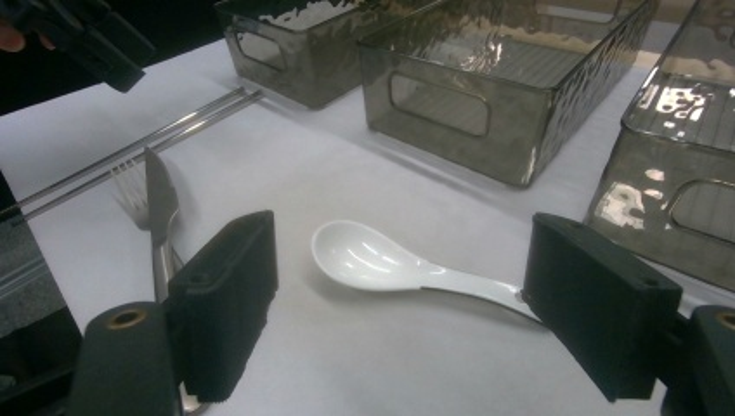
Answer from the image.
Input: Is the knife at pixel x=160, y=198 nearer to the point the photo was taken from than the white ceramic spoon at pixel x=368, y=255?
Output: No.
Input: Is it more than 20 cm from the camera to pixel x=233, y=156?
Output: Yes.
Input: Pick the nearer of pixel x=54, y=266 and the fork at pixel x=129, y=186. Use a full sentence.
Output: Of the fork at pixel x=129, y=186 and pixel x=54, y=266, the one nearer the lens is pixel x=54, y=266.
